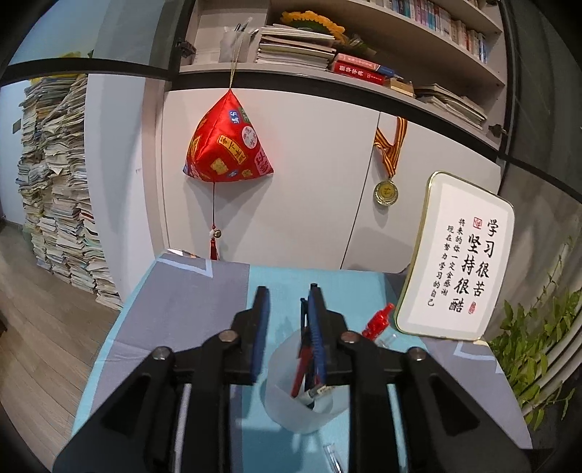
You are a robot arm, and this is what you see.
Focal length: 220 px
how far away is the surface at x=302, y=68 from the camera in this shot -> about 0.408 m
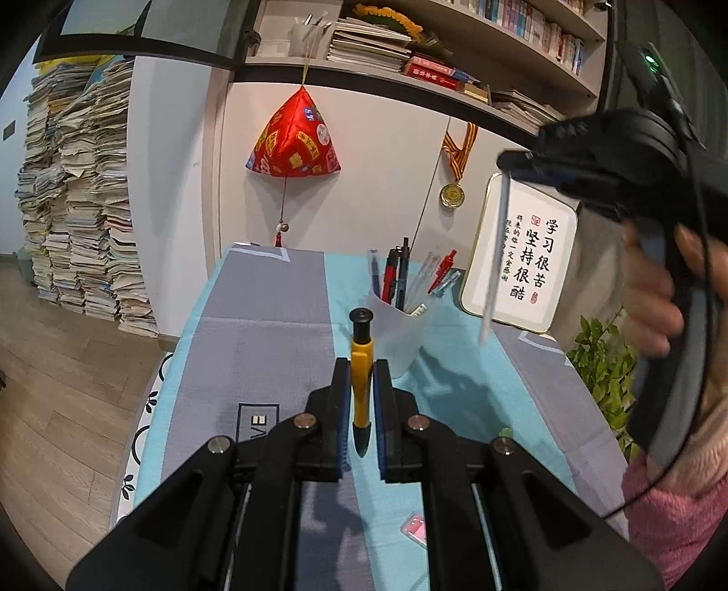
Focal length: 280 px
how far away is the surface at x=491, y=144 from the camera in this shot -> about 0.584 m
